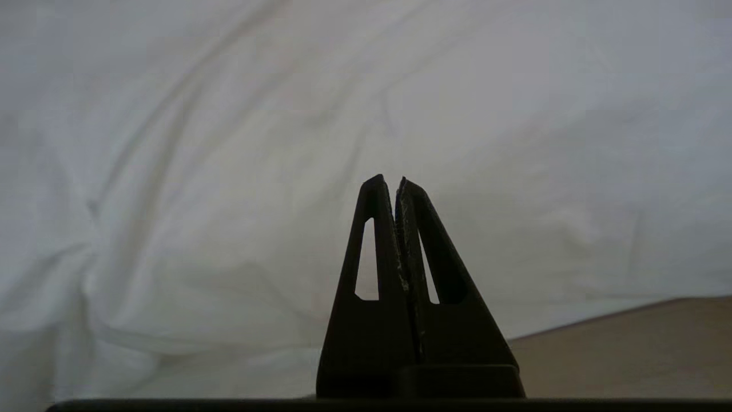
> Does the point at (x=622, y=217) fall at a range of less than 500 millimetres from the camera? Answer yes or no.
Yes.
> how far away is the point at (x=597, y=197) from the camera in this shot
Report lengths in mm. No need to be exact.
The point at (x=597, y=197) sits about 241 millimetres away.
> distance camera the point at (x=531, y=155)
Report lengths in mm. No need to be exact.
It's about 242 millimetres away.
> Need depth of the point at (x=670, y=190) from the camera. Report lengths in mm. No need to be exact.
235 millimetres or so.
